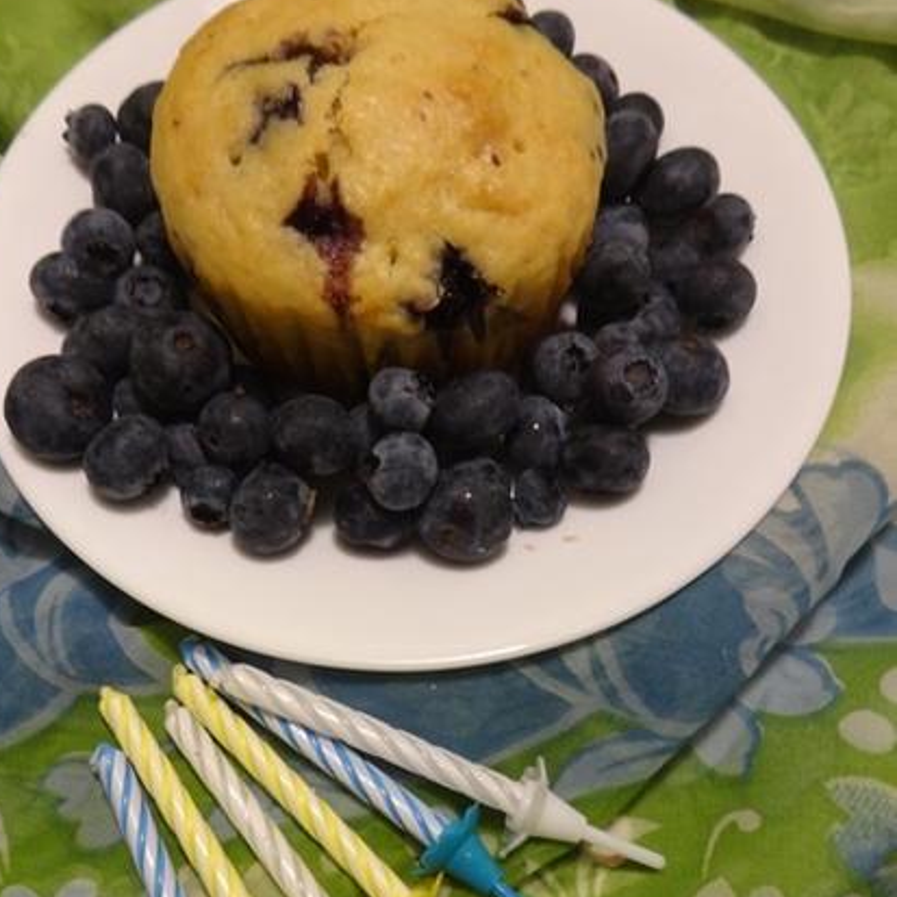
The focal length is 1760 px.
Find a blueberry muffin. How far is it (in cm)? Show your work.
Position in the image: (378, 170)
Edge pixels: (153, 144), (596, 196)
Apparent size = sqrt((596 - 153)**2 + (196 - 144)**2) = 446 px
True size ~ 7.8 cm
Depth = focal length * true size / apparent size = 1760 * 7.8 / 446 = 30.8 cm
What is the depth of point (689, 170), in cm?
32.6
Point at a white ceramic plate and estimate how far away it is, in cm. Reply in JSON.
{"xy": [533, 567], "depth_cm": 30.8}
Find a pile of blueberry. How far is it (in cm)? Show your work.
Position in the image: (402, 428)
Edge pixels: (5, 402), (748, 311)
Apparent size = sqrt((748 - 5)**2 + (402 - 311)**2) = 749 px
True size ~ 13.2 cm
Depth = focal length * true size / apparent size = 1760 * 13.2 / 749 = 31.0 cm
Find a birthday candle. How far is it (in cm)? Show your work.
Position in the image: (413, 754)
Edge pixels: (183, 654), (661, 863)
Apparent size = sqrt((661 - 183)**2 + (863 - 654)**2) = 522 px
True size ~ 8.9 cm
Depth = focal length * true size / apparent size = 1760 * 8.9 / 522 = 30.0 cm
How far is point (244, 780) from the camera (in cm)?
30.8
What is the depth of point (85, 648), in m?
0.32
